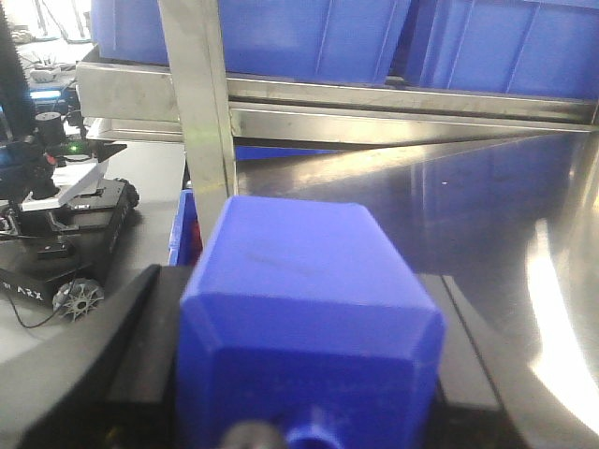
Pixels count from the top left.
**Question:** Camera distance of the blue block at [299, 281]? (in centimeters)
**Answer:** around 7.5 cm

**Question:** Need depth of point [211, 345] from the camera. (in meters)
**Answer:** around 0.067 m

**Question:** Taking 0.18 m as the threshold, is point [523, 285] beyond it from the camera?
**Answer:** yes

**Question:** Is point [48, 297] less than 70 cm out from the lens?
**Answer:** no

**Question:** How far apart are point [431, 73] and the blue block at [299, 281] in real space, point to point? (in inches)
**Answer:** around 27.1 in

